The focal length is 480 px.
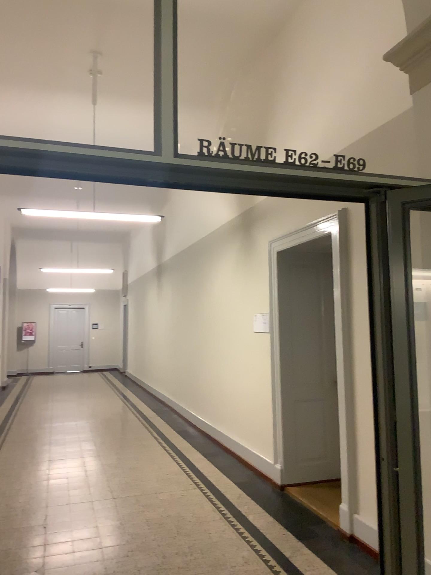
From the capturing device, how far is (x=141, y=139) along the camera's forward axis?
5.24 ft

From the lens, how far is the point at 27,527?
12.4 feet

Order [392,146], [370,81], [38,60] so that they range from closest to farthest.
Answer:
[38,60], [392,146], [370,81]

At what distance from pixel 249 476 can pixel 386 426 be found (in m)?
3.56

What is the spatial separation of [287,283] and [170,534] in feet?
8.29

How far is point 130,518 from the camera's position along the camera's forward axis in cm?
393

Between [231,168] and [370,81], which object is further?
[370,81]

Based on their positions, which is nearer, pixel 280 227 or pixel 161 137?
pixel 161 137

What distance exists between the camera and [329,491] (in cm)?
442

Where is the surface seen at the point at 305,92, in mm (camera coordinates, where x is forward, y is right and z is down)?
(4434, 843, -1758)

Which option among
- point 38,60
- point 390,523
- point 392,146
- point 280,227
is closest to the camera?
point 38,60

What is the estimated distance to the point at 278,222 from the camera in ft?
15.5

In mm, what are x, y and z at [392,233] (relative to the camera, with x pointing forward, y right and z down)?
(1764, 659, -176)

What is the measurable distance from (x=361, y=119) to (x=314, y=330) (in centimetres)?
222

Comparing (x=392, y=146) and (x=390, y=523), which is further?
(x=392, y=146)

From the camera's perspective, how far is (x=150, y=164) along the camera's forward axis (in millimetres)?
1590

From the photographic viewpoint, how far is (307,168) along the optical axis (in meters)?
1.79

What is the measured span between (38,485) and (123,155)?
4.21 metres

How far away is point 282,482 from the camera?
15.3ft

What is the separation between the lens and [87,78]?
1.58 meters

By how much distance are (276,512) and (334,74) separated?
12.2 ft

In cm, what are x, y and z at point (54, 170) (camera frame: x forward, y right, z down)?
(152, -51, -35)

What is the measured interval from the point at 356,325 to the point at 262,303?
140 cm
